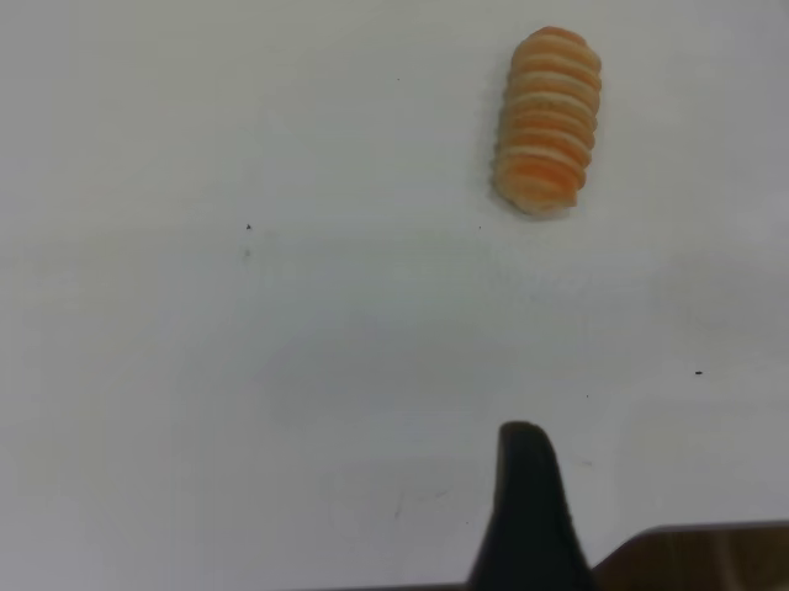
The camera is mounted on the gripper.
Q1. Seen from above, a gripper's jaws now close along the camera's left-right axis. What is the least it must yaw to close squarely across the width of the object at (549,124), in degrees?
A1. About 14 deg.

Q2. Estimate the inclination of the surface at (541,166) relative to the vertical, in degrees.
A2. About 76 deg.

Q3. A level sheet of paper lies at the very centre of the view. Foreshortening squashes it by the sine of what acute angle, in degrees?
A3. About 63 deg.

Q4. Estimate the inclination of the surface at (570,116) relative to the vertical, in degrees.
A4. About 71 deg.

